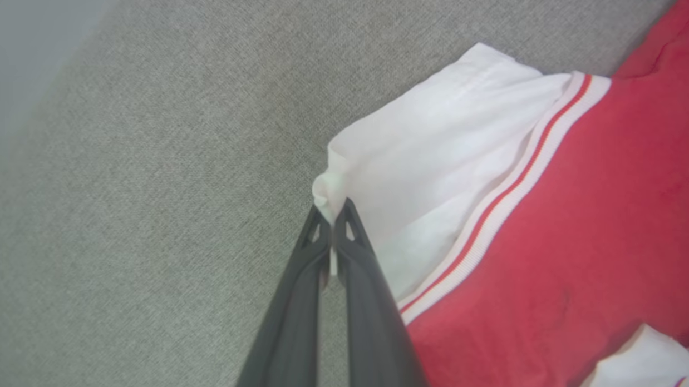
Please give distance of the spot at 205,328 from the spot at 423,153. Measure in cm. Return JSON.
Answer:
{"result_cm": 15.7}
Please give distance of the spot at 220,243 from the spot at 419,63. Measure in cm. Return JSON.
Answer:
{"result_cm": 14.5}
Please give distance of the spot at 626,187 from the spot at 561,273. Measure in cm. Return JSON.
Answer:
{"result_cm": 6.0}
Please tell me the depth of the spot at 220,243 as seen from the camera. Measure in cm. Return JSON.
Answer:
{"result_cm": 15.1}
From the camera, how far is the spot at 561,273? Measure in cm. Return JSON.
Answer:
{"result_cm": 14.8}
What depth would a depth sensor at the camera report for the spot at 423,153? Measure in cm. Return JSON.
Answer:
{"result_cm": 14.5}
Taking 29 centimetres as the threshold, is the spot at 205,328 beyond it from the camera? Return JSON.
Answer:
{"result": false}
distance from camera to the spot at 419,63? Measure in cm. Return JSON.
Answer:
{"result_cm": 14.0}
